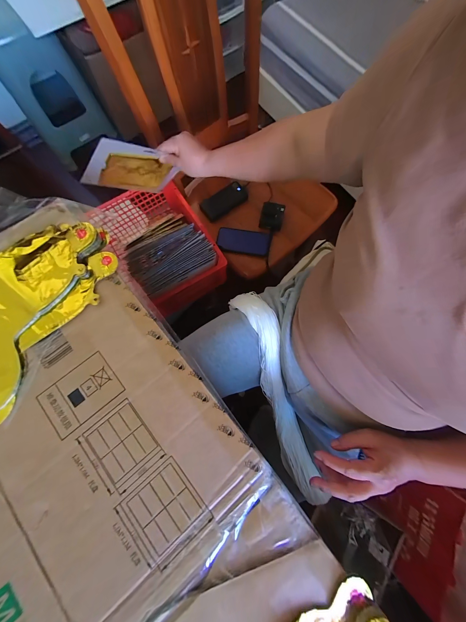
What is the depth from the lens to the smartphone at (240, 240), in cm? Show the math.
Edges: (217, 238), (270, 245)
Real size across the line of sight ≈ 17.1 cm
Size in pixels = sqrt((270 - 217)^2 + (245 - 238)^2) = 53 px
Focal length ≈ 210 px
Depth = focal length * real size / size in pixels = 210 * 17.1 / 53 = 67.8 cm
